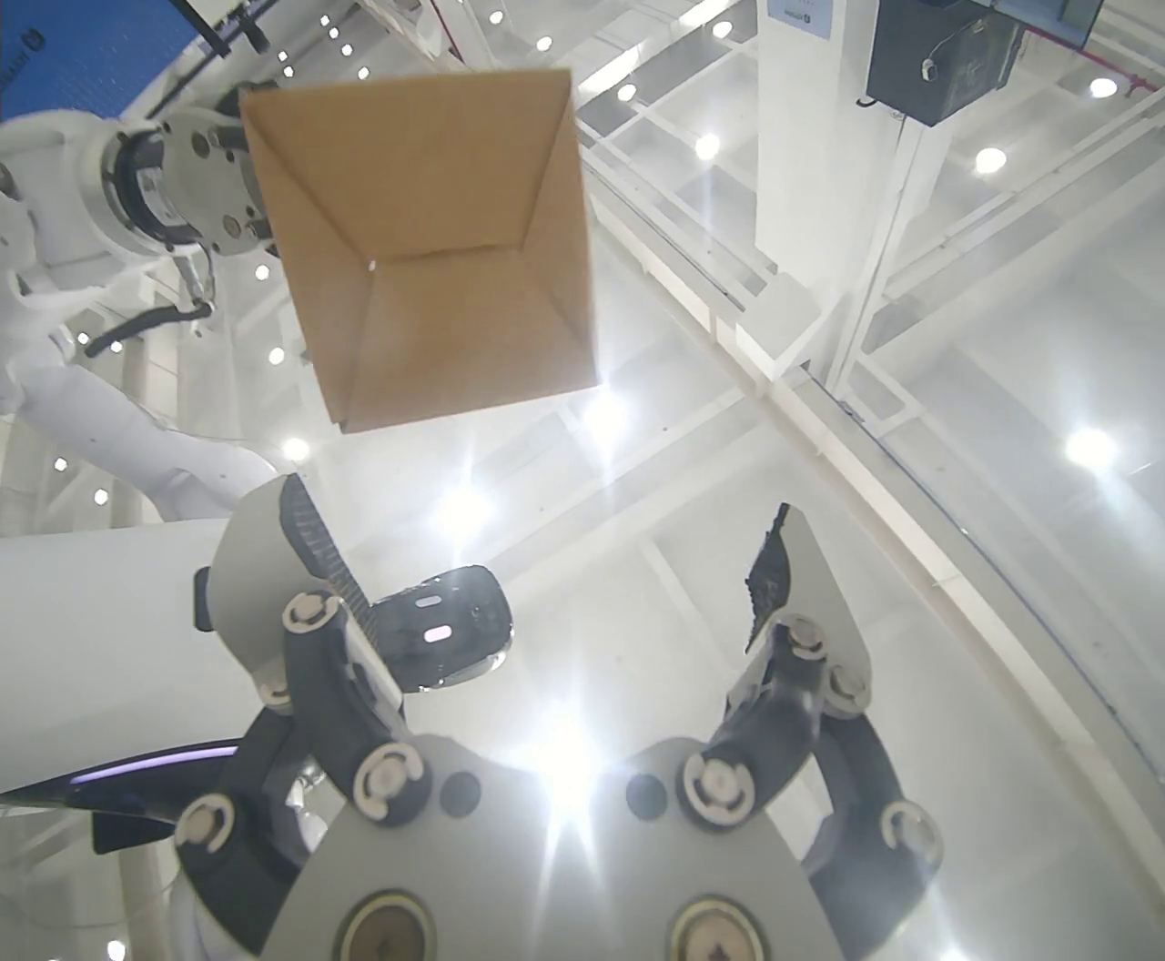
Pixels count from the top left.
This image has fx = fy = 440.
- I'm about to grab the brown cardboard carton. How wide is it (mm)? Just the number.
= 78
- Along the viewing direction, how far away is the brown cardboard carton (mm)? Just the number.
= 106
